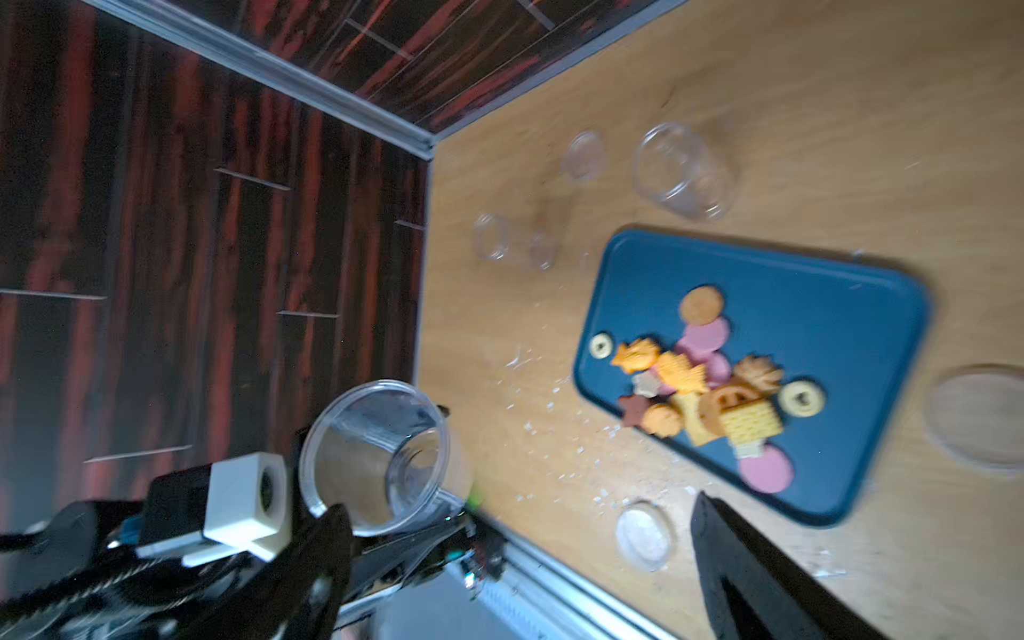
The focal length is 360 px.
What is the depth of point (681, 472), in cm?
41.0
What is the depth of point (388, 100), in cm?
74.5
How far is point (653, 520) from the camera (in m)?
0.423
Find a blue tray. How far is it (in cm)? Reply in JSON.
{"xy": [837, 318], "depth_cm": 32.0}
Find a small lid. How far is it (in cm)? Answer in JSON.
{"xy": [645, 538], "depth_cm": 42.9}
